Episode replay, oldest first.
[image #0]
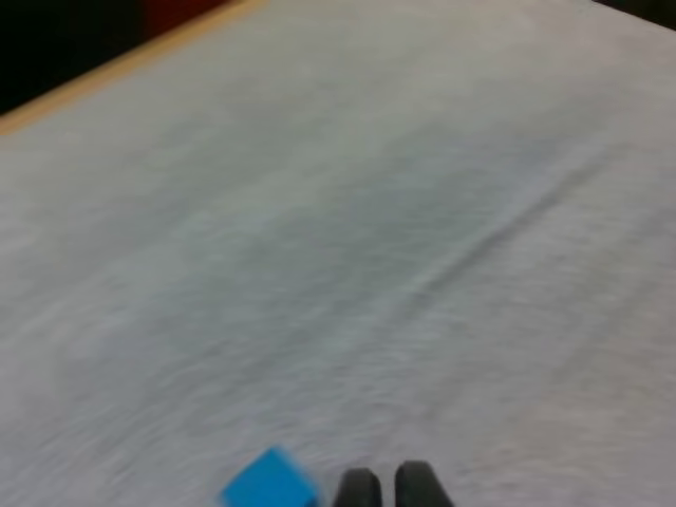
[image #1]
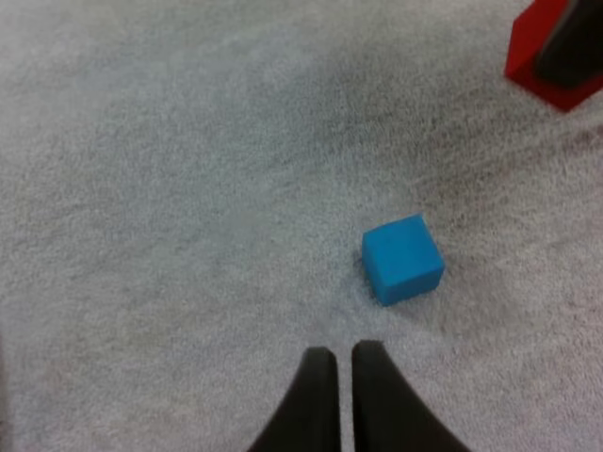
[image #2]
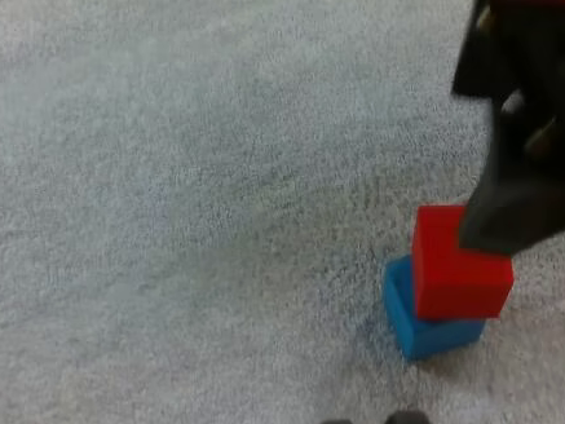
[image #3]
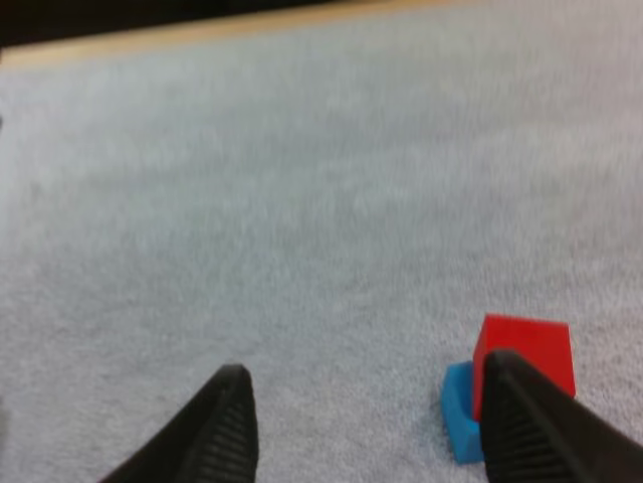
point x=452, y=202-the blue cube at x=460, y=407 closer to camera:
the blue cube at x=460, y=407
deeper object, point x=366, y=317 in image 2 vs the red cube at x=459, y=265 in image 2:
point x=366, y=317 in image 2
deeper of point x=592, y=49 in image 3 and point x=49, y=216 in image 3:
point x=592, y=49 in image 3
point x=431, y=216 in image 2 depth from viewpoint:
0.32 m
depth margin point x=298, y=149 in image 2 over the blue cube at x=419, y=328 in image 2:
0.11 m
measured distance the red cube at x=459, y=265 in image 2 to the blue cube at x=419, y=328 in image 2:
0.05 m
